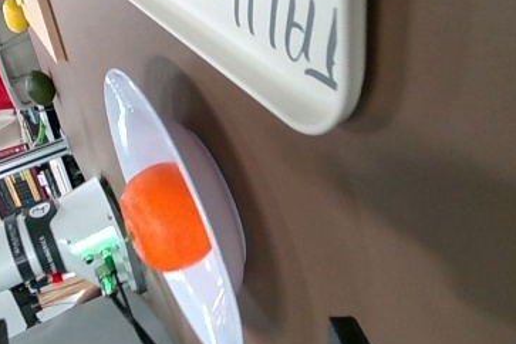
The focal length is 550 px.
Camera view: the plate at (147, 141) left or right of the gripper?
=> Left
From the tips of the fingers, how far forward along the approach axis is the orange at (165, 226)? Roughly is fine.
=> 7 inches
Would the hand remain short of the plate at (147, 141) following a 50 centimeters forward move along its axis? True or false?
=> False
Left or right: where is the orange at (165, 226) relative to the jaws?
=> Left
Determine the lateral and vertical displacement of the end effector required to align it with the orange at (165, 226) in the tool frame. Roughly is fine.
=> Left by 1 inch, down by 1 inch
